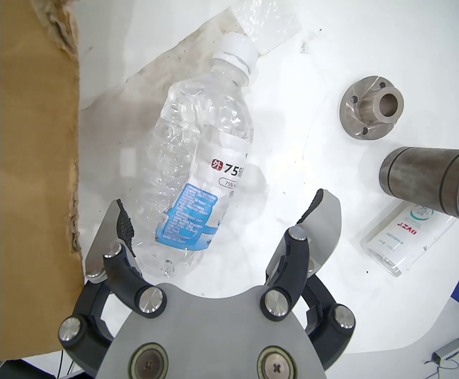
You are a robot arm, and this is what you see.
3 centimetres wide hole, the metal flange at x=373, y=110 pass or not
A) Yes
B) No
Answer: B
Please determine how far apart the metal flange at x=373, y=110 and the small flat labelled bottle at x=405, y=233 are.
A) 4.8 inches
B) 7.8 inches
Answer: A
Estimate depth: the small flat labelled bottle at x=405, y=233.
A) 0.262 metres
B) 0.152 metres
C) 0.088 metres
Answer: B
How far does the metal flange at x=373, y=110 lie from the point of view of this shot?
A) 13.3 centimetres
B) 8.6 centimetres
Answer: A
